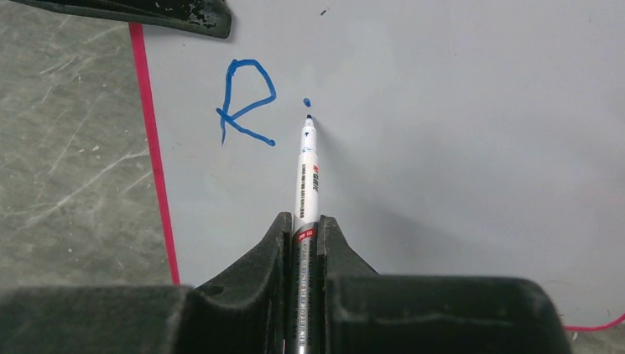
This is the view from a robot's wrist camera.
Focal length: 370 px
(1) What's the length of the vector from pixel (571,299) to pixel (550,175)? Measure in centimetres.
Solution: Looks like 16.3 cm.
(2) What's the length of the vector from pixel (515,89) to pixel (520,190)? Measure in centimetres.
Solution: Looks like 7.8 cm.
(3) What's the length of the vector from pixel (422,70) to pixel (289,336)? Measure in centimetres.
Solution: Looks like 14.6 cm.
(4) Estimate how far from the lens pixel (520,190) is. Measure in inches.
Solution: Roughly 9.4 in from the viewpoint.
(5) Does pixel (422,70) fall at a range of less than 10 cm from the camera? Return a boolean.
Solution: false
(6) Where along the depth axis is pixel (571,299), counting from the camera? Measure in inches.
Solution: The camera is 12.5 in from pixel (571,299).
